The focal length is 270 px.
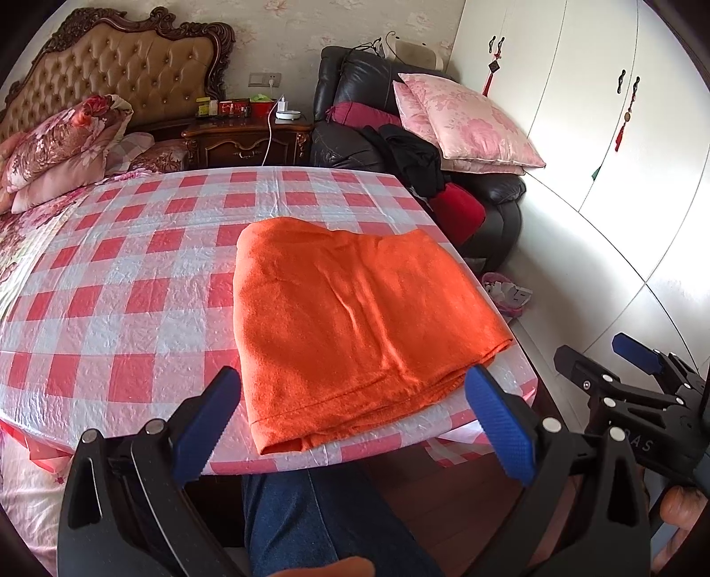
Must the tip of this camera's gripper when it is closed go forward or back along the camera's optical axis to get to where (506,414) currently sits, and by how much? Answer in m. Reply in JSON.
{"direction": "back", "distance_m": 0.057}

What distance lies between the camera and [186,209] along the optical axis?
1.295 feet

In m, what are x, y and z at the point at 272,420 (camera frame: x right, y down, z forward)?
(-0.061, 0.097, 0.186)

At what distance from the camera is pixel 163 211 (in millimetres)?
381

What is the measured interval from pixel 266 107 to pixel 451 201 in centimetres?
95.0

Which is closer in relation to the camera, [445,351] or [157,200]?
[445,351]

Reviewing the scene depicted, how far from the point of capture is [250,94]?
1.12 metres

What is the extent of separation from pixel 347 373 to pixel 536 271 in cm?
114.6

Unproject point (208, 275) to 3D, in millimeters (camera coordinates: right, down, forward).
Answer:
(-177, -20, 304)

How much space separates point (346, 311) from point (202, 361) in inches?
6.06

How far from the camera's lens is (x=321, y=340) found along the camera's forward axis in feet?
0.82

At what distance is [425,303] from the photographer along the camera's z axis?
0.998 ft

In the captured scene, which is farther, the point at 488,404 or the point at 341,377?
the point at 341,377

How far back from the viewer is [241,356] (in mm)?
225

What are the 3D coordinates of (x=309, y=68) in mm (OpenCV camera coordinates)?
(-239, -1215, 1108)

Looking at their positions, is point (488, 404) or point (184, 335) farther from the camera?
point (184, 335)

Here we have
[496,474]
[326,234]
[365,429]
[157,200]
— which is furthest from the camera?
[496,474]

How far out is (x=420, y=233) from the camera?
0.37 m

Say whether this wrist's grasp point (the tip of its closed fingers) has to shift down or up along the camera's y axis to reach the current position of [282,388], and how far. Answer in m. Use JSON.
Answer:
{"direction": "down", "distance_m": 0.043}

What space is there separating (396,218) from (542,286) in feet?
2.99

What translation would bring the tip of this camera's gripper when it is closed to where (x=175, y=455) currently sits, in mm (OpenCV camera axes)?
(-50, 12, -75)

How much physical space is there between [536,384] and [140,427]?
440mm

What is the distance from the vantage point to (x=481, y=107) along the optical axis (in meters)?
0.82

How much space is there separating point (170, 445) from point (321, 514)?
23.5 cm

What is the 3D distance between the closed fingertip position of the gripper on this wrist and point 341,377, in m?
0.10

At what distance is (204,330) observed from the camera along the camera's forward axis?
0.25m

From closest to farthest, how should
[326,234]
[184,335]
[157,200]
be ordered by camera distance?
[184,335], [326,234], [157,200]
